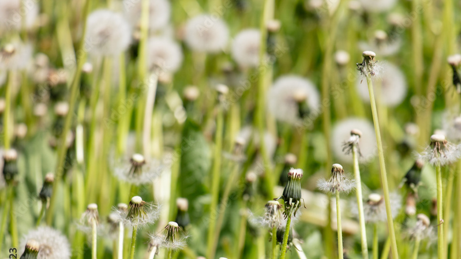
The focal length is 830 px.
Seen from the camera, which is farther off, the point at (101, 26) or the dandelion bud located at (292, 192)? the point at (101, 26)
Distance of the point at (188, 171) from camera < 200 cm? Answer yes or no. yes
Find the distance between the point at (149, 78) and the camera. 82.8 cm
